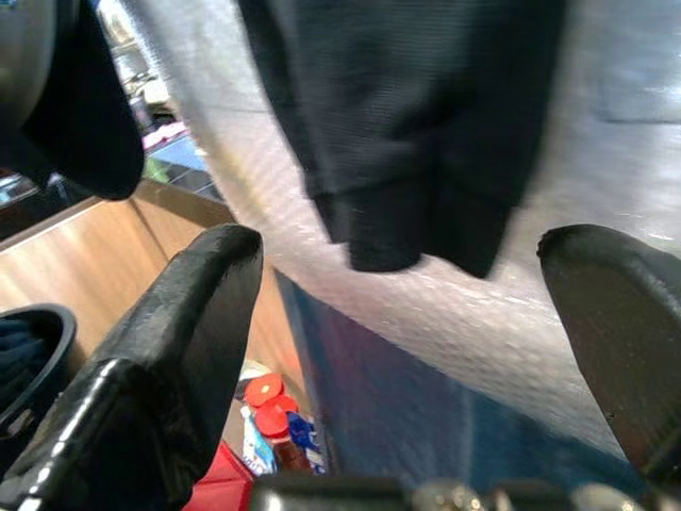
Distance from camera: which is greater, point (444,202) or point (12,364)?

point (12,364)

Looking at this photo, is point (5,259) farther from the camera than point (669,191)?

Yes.

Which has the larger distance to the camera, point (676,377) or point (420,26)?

point (420,26)

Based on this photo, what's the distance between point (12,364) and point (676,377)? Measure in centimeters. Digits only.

47.8

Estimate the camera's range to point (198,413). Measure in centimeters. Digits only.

6.2

